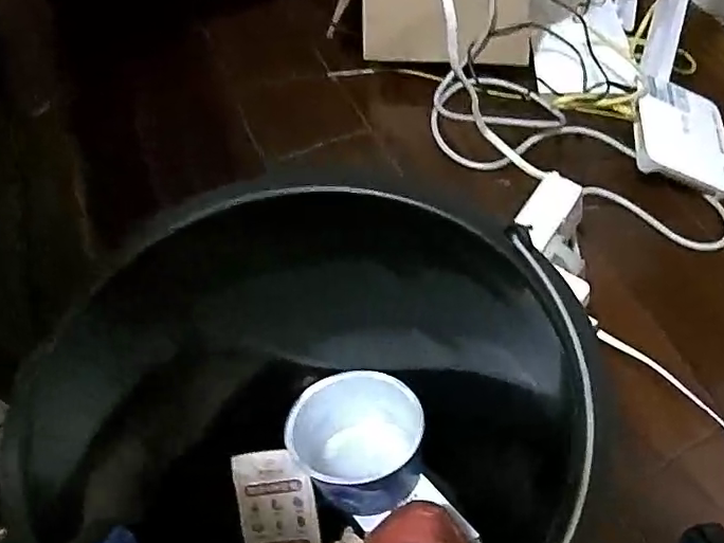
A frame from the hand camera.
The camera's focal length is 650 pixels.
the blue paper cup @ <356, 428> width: 0.084 m
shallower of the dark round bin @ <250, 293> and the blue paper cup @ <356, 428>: The dark round bin
